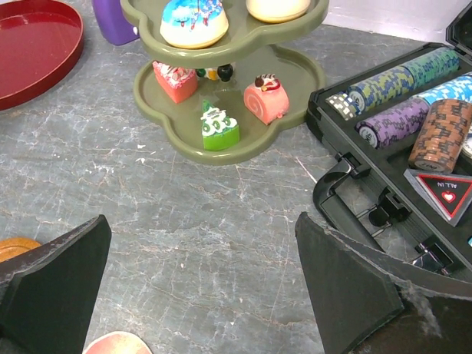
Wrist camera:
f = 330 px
Hey, is the hand aimed at the stand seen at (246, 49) to within about 30mm? True or false?
false
